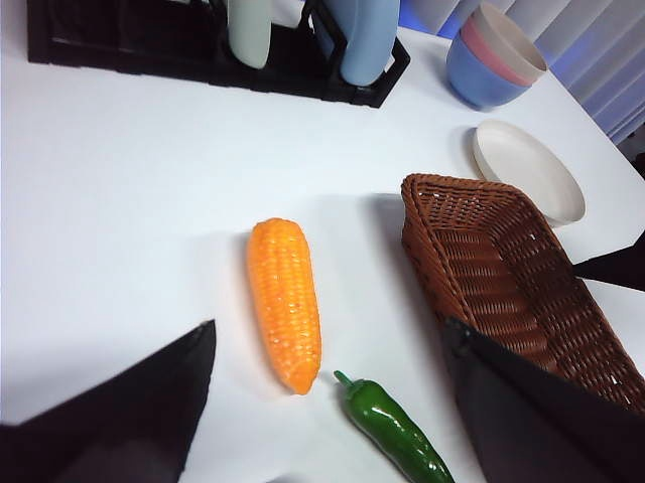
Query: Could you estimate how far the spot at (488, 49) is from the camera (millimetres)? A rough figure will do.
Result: ~675 mm
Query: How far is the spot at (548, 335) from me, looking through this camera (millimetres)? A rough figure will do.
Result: ~458 mm
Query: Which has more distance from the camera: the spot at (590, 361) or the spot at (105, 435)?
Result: the spot at (590, 361)
